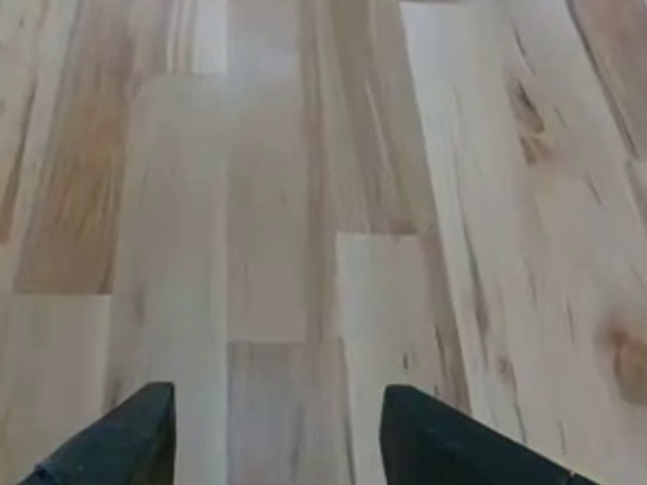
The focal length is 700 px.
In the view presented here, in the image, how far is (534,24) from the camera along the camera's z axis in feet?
1.233

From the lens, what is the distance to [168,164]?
295 millimetres

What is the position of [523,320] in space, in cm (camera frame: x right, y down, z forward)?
(7.6, 3.1, 27.8)

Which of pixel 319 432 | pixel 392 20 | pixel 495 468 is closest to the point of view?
pixel 495 468

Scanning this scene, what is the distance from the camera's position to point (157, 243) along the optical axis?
0.272 metres

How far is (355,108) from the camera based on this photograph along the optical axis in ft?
1.073

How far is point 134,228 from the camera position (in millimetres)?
274

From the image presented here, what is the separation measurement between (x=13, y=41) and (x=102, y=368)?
17.6 centimetres

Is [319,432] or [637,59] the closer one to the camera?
[319,432]

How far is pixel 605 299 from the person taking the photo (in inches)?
11.40

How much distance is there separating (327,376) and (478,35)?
20.2 centimetres

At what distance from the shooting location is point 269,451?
234 mm

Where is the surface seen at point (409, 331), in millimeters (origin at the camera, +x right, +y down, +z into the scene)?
(32, 34, 268)

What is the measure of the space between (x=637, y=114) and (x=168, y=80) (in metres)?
0.218

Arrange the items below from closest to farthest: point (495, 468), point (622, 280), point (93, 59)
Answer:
point (495, 468) → point (622, 280) → point (93, 59)

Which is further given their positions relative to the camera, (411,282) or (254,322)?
(411,282)

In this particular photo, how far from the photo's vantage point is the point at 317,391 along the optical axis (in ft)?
0.816

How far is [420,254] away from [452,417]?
197 millimetres

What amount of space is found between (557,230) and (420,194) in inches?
2.29

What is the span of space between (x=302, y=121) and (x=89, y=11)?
0.122 metres

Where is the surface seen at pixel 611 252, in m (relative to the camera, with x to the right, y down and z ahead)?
(0.116, 0.005, 0.303)

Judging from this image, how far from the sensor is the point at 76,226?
0.271 metres

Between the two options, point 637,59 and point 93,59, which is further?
point 637,59
